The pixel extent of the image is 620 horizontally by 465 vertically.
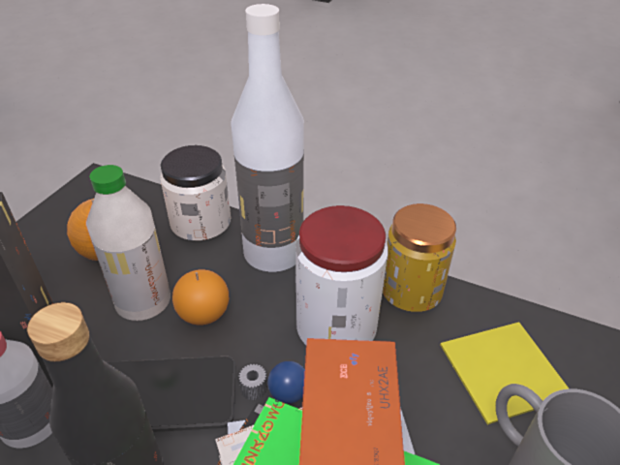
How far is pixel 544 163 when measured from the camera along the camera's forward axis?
2.110 meters

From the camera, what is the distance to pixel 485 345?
59.4 cm

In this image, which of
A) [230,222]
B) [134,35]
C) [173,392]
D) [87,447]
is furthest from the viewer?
[134,35]

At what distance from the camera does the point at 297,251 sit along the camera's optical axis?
0.525m

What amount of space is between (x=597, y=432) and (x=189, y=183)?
47.9cm

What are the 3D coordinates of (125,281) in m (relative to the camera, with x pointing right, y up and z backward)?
(-0.191, -0.051, -0.576)

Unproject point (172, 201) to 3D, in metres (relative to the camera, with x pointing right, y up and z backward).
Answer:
(-0.166, 0.037, -0.674)

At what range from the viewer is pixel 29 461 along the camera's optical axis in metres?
0.499

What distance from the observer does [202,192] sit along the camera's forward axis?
66.1cm

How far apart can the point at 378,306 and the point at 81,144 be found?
75.70 inches

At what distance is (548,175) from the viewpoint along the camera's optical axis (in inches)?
80.70

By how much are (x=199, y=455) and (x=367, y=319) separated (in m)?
0.202

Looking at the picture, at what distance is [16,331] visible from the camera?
500 mm

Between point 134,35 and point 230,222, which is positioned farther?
point 134,35

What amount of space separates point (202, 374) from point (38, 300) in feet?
0.568

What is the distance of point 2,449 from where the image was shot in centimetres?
50.6

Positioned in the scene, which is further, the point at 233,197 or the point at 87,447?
the point at 233,197
